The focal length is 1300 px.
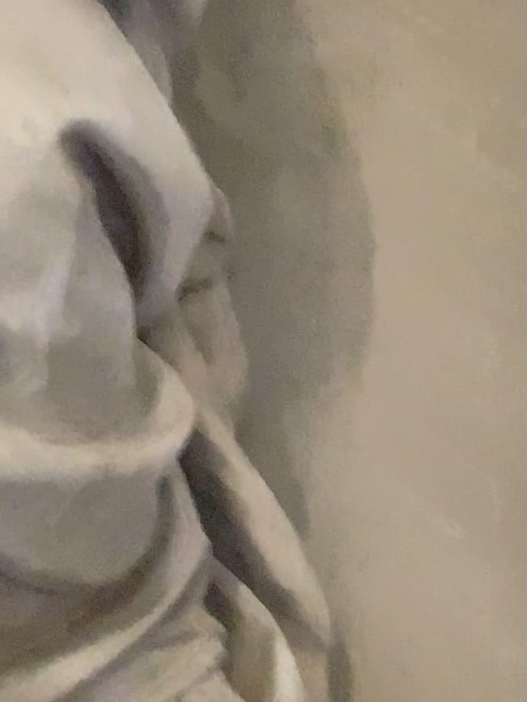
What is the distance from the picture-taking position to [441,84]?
2.42 meters

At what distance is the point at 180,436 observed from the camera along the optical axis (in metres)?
1.79

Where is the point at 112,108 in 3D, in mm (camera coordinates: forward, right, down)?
(1532, -175, -283)

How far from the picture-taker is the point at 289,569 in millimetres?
2130

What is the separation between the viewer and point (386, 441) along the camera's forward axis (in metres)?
2.38

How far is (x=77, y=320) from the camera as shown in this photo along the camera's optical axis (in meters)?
1.52

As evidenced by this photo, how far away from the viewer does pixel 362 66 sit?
249cm

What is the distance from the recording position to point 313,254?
8.14ft

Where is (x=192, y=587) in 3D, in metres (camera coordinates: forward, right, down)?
(1.91, -0.10, 0.35)

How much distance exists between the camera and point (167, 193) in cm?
165

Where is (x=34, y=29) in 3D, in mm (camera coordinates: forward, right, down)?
(1497, -261, -365)

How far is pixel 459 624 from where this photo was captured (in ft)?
7.48
